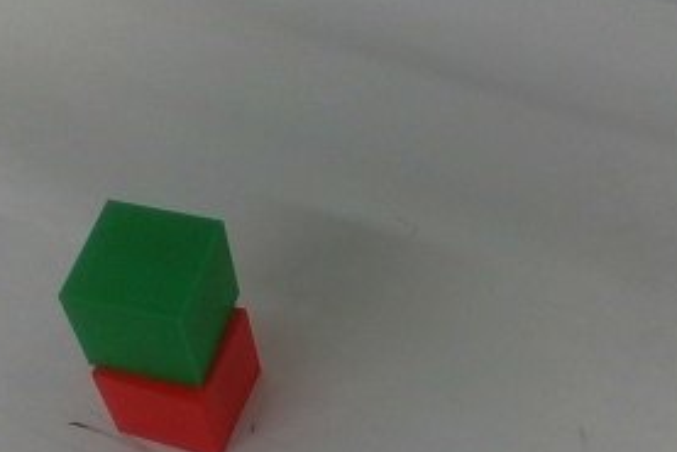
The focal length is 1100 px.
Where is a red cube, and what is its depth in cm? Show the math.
Pixel: (184, 416)
Edges: (121, 429), (260, 369)
Size in pixels = sqrt((260 - 121)^2 + (429 - 369)^2) = 151 px
Actual size ≈ 6.6 cm
Depth = focal length * actual size / size in pixels = 1100 * 6.6 / 151 = 48.1 cm
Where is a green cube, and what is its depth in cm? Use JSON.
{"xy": [152, 291], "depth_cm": 40.9}
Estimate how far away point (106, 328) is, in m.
0.42
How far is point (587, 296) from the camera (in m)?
0.52
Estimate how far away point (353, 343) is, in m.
0.51
